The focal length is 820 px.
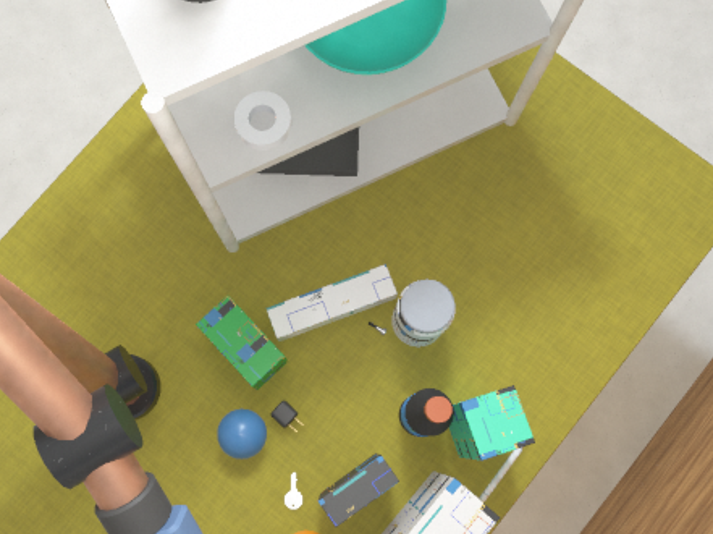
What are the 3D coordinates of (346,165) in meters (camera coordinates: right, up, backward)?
(-0.015, 0.150, -1.224)

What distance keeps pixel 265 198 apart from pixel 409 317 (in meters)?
0.31

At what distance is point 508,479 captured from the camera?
3.789 ft

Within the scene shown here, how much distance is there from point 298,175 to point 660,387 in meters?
1.05

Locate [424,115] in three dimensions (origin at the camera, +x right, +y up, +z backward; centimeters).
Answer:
(10.1, 22.7, -124.6)

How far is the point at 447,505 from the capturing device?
0.94 meters

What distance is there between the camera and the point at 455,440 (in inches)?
45.17

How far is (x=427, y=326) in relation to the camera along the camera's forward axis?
1.05 m

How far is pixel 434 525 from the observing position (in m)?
0.93

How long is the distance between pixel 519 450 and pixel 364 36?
1.963ft

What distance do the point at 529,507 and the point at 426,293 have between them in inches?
35.70

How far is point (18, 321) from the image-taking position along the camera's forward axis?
0.71m

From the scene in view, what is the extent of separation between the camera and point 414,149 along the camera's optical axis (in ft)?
4.05

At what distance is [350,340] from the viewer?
1191 millimetres

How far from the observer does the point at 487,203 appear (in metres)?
1.24

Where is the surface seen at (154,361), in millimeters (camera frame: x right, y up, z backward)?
(-294, -138, -1179)

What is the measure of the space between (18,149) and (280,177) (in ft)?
3.26
